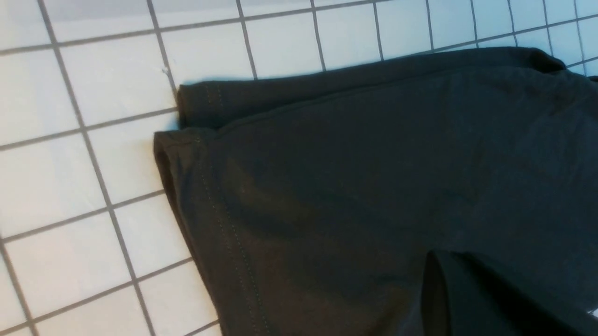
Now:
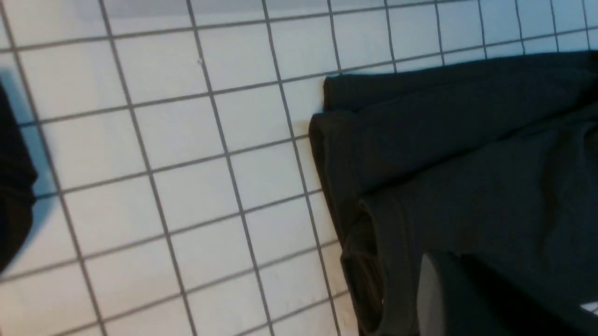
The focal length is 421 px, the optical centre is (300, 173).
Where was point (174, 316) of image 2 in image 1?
out of view
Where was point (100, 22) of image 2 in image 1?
[41, 27]
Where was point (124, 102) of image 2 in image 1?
[75, 125]
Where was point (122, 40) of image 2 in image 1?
[68, 48]
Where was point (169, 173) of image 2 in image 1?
[134, 203]
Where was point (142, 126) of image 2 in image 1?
[98, 152]
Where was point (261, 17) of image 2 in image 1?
[235, 15]
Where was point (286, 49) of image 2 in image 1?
[265, 52]
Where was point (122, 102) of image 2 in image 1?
[72, 124]
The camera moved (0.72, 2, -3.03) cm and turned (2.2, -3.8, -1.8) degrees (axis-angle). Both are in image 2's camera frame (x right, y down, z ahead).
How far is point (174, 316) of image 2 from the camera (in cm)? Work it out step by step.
In image 1: out of view, so can't triangulate
Depth ≈ 24.5 cm
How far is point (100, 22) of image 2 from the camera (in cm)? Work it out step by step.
In image 1: (41, 27)
Lens distortion: small
Corrected for the turn = (41, 27) rotated by (-2.2, 3.8, 1.8) degrees = (85, 43)
Disparity in y = 43 − 22 = 21 px
Pixels from centre = 43 − 173 = -130 px
Depth = (focal length × move down − pixels from centre × move ahead) ÷ disparity = (421 × 2 − (-130) × (-3.03)) ÷ 21 = (842 − 393.9) ÷ 21 = 448.1 ÷ 21 = 21.3 cm
